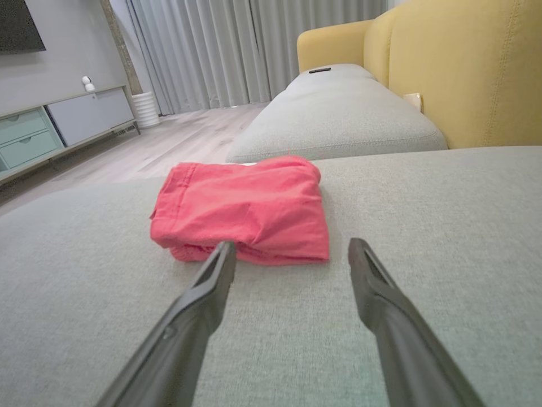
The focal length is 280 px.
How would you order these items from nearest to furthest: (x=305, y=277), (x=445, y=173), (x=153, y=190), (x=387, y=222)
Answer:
(x=305, y=277) < (x=387, y=222) < (x=445, y=173) < (x=153, y=190)

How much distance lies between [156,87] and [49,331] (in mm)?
4411

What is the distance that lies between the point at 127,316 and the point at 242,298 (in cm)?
9.6

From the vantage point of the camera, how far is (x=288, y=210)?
225 millimetres

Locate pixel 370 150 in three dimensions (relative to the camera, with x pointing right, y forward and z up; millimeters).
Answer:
(235, 652, 125)

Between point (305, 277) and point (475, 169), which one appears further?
point (475, 169)

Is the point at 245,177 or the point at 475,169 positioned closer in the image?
the point at 245,177

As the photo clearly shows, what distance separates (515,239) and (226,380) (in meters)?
0.251

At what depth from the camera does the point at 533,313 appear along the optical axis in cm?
15.9

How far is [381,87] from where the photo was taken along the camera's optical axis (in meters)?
1.170

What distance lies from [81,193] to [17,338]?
0.351 m

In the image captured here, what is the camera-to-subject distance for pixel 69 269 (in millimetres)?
296

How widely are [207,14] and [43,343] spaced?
4.104 metres

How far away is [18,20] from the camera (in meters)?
2.269

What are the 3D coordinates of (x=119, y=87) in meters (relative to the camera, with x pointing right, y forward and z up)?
(-1.497, 2.922, 1.150)

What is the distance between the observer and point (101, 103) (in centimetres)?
268.5

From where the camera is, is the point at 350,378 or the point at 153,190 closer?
the point at 350,378

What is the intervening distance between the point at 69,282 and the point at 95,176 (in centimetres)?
204.9

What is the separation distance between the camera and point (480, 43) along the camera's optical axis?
528 millimetres

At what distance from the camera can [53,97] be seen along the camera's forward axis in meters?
2.619

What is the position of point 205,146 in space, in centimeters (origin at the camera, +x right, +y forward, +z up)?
(-50.6, 225.2, 44.4)

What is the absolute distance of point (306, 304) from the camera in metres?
0.199

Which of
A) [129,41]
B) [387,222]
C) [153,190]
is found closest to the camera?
[387,222]
